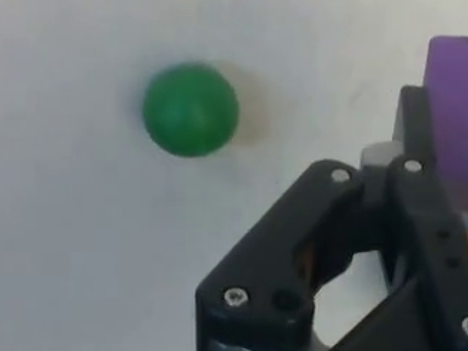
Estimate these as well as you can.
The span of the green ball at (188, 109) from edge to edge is 4 centimetres.
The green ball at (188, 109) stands 4 centimetres high.
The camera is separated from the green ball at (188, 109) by 39 centimetres.
